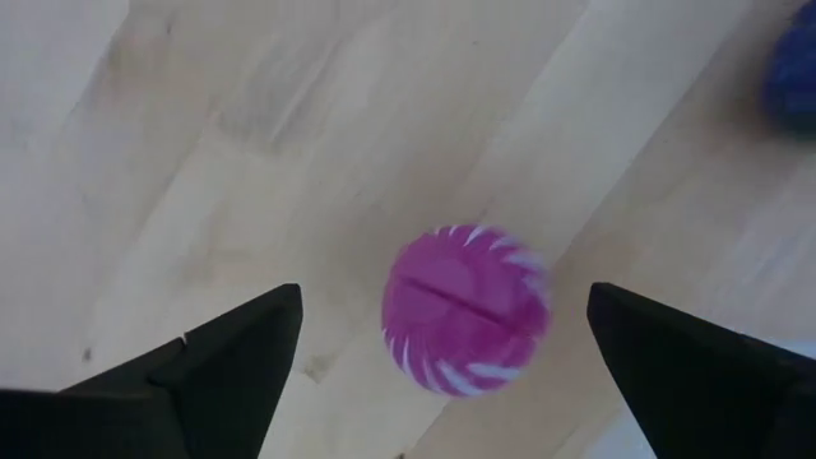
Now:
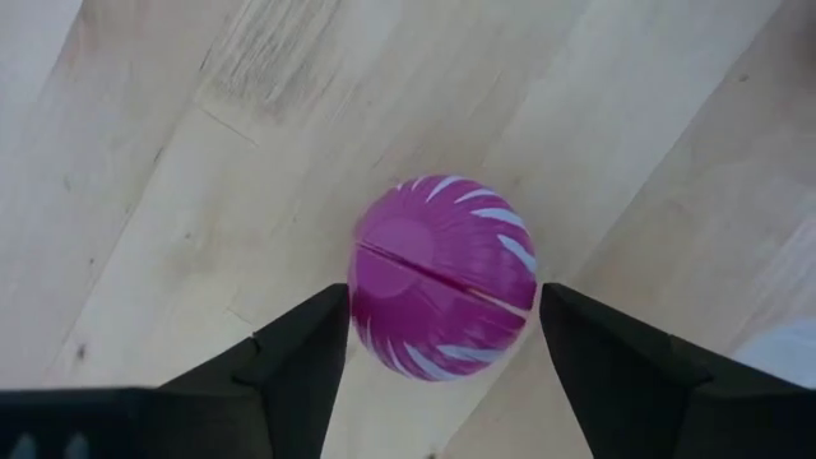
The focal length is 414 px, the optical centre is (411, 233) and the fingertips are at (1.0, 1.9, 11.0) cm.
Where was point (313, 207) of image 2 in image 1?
[305, 225]
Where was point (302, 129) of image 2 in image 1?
[299, 159]
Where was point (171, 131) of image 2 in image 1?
[181, 160]
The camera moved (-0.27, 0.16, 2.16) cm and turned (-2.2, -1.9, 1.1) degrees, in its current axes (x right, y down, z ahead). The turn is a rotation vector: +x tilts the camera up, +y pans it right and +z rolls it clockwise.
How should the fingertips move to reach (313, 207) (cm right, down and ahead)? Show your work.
Match in image 1: (305, 225)
Lens distortion: small
With the camera's turn undone = (305, 225) rotated by (2.2, 1.9, -1.1) degrees = (319, 211)
Shift in x = 319 - 313 = 6 px, too small to triangulate
Depth by eye: about 13.9 cm
Right of the camera = (x - centre x) * depth / focal length = (313 - 411) * 13.9 / 414 = -3.3 cm
Down from the camera = (y - centre y) * depth / focal length = (207 - 233) * 13.9 / 414 = -0.9 cm
Offset = (right, down, depth) - fingertips = (-3.3, -0.9, 13.9) - (1.0, 1.9, 11.0) = (-4.3, -2.8, 2.9) cm
If I closed now, would that point be between the fingertips? no
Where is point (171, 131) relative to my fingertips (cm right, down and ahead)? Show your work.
Match in image 1: (181, 160)
Lens distortion: small
With the camera's turn undone = (181, 160) rotated by (2.2, 1.9, -1.1) degrees = (196, 149)
Shift in x = 196 - 171 = 25 px
Pixels from centre = 196 - 411 = -215 px
Depth = (focal length * move right - pixels from centre * move ahead) / shift = (414 * (-0.27) - (-215) * 2.16) / 25 = (-111.78 - (-464.4)) / 25 = 352.62 / 25 = 14.1 cm
Right of the camera = (x - centre x) * depth / focal length = (171 - 411) * 14.1 / 414 = -8.2 cm
Down from the camera = (y - centre y) * depth / focal length = (131 - 233) * 14.1 / 414 = -3.5 cm
Offset = (right, down, depth) - fingertips = (-8.2, -3.5, 14.1) - (1.0, 1.9, 11.0) = (-9.2, -5.4, 3.1) cm
If I closed now, would that point be between the fingertips? no
